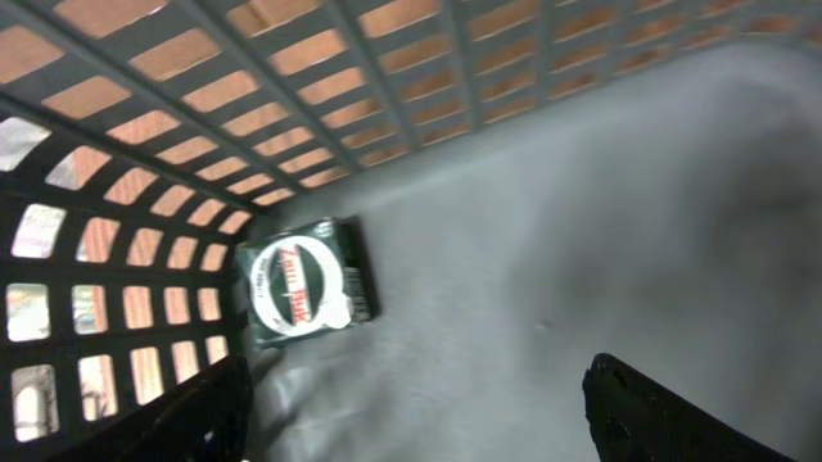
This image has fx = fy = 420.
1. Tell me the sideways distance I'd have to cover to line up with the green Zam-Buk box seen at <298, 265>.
6.5cm left.
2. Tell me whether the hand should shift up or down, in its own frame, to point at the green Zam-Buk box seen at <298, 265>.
Down.
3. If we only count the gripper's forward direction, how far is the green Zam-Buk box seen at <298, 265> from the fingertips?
13.3cm.
